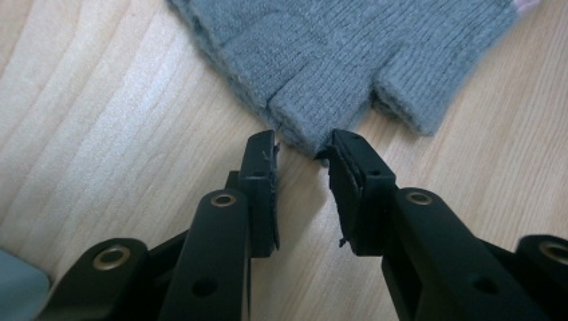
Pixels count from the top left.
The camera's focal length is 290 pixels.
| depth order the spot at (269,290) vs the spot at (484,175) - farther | The spot at (484,175) |
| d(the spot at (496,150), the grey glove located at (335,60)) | 9 cm |
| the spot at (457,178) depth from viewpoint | 13 cm |
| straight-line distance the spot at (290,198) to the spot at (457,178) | 8 cm |
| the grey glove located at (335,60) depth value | 11 cm |
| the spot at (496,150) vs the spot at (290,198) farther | The spot at (496,150) |
